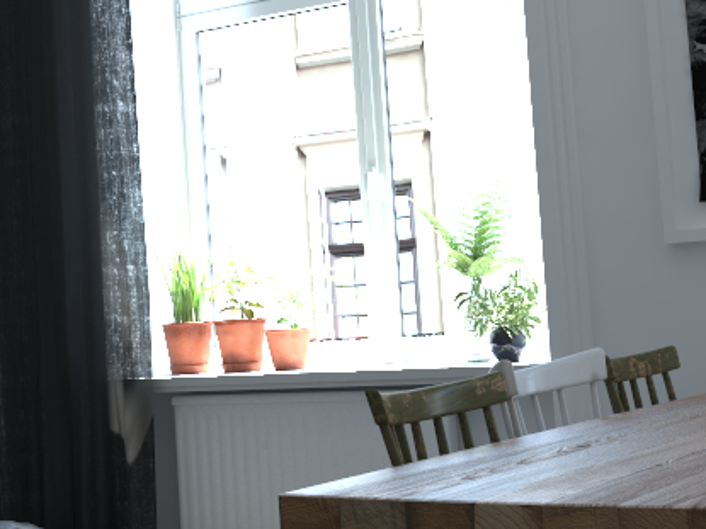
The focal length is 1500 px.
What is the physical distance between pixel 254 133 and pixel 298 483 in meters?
1.32

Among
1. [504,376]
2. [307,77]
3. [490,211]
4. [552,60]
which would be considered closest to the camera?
[504,376]

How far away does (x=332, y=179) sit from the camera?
516cm

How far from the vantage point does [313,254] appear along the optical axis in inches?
205

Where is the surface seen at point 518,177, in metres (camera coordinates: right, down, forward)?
(0.52, -0.28, 4.83)

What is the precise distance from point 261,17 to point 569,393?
74.4 inches

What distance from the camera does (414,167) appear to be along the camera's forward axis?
5.01m

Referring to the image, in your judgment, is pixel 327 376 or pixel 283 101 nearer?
pixel 327 376

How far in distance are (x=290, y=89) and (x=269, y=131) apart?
169 millimetres

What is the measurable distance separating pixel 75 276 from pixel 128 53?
2.48ft

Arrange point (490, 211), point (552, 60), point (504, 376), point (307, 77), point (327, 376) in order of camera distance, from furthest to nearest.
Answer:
point (307, 77) > point (490, 211) > point (327, 376) > point (552, 60) > point (504, 376)

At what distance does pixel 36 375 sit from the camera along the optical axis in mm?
5011

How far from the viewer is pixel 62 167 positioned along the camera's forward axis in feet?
16.2

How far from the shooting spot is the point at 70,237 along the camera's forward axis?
193 inches

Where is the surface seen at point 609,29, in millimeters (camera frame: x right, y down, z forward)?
(705, -649, 4168)

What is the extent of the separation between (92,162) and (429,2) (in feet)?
4.07

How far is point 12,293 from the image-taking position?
506 centimetres

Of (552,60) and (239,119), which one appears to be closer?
(552,60)

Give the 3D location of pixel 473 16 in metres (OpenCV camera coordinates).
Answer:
(0.39, -0.81, 4.90)

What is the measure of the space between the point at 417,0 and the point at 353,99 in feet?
1.32

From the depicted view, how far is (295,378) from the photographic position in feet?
15.2

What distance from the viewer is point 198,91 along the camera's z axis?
5434mm

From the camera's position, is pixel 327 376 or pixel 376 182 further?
pixel 376 182
